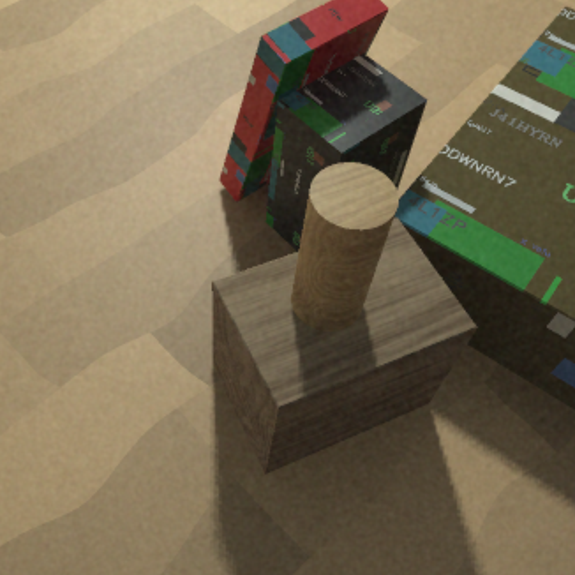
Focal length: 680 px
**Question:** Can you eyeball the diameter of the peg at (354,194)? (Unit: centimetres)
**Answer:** 2.7 centimetres

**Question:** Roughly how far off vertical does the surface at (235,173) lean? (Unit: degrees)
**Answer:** 1 degree

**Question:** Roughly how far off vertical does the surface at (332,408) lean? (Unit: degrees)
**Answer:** 0 degrees

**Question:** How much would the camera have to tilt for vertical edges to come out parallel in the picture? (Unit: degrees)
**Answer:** 55 degrees

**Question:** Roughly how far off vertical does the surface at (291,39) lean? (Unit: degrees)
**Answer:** 76 degrees

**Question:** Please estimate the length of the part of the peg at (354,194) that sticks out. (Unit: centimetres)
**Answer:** 5.9 centimetres

